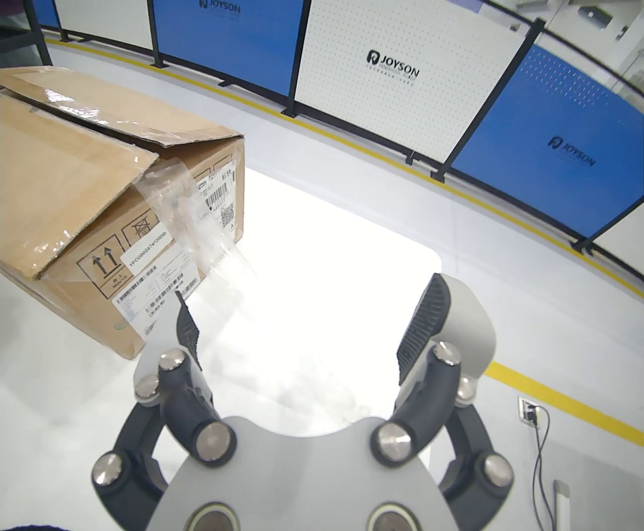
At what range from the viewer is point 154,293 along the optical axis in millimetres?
252

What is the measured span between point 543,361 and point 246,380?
5.338ft

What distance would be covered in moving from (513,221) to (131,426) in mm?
2640

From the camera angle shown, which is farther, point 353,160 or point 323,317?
point 353,160

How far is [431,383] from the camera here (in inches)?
2.64

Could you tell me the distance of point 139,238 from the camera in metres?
0.21

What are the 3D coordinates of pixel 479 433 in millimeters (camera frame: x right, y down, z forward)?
(52, 50, 72)

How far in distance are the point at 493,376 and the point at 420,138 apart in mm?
1863

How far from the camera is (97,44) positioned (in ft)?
7.24

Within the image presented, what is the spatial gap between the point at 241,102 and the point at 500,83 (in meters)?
2.01

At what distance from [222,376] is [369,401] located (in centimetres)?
17.3

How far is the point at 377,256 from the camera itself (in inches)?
17.12

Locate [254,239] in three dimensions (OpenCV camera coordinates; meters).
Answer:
(-0.094, -0.046, 0.397)

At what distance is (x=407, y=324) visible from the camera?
364mm

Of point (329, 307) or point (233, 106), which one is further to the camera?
point (233, 106)

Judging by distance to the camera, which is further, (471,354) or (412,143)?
(412,143)

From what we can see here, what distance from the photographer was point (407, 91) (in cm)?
179.8

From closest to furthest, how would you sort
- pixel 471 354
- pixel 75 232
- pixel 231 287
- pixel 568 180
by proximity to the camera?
pixel 471 354, pixel 75 232, pixel 231 287, pixel 568 180

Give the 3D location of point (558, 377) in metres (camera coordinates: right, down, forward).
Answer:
(1.283, 0.553, 1.160)

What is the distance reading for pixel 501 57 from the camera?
56.21 inches

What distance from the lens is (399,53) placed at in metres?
1.65

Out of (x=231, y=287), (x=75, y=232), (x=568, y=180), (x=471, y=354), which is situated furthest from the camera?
(x=568, y=180)

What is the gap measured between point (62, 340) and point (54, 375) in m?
0.04
